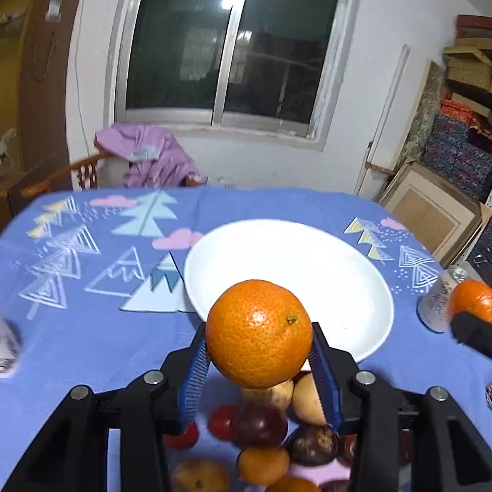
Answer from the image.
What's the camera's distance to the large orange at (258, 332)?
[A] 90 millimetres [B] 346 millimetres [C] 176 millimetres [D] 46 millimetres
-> A
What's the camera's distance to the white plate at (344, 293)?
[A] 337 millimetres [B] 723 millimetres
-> A
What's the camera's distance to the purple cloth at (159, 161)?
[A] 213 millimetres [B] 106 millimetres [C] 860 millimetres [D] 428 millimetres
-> C
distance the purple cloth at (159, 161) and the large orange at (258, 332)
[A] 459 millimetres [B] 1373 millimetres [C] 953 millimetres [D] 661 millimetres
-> C
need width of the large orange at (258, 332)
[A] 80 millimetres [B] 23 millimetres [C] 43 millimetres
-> C
